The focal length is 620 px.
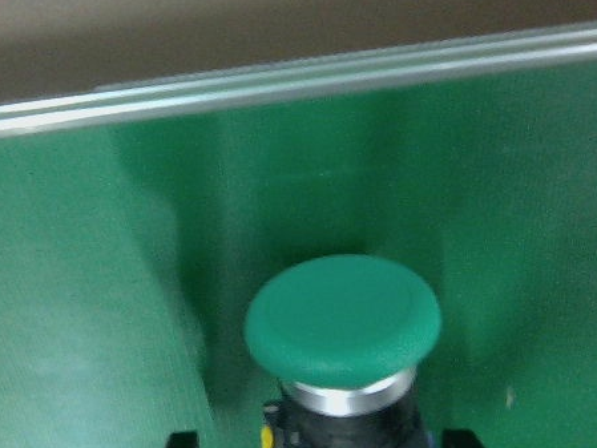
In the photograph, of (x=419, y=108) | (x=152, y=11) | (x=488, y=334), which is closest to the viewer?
(x=419, y=108)

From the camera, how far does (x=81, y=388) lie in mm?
146

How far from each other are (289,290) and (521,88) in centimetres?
6.1

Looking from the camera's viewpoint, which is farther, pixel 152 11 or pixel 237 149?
pixel 152 11

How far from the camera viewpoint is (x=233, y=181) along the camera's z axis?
0.13 metres

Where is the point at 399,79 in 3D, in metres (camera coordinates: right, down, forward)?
(0.019, -0.028, 0.120)

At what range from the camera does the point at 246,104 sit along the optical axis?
0.12 meters

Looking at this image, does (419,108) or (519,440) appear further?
(519,440)

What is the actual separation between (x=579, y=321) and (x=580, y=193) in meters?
0.03

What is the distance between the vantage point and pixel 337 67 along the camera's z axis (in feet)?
0.41

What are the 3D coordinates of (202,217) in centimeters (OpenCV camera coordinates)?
(-2.0, -0.1, 12.9)

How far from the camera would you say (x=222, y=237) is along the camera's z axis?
0.13m

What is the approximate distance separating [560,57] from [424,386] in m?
0.08

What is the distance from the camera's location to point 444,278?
0.14 m

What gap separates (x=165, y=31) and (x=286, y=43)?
0.116 feet

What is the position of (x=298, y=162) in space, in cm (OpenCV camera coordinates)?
(0.0, -1.2, 12.5)

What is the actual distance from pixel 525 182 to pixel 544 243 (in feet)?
0.05

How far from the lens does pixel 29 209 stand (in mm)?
127

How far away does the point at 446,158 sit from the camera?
0.13m

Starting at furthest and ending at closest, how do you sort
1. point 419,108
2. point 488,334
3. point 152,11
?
point 152,11
point 488,334
point 419,108

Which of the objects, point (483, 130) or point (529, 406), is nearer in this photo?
point (483, 130)

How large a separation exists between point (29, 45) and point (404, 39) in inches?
4.32

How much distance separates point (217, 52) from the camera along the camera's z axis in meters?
0.18
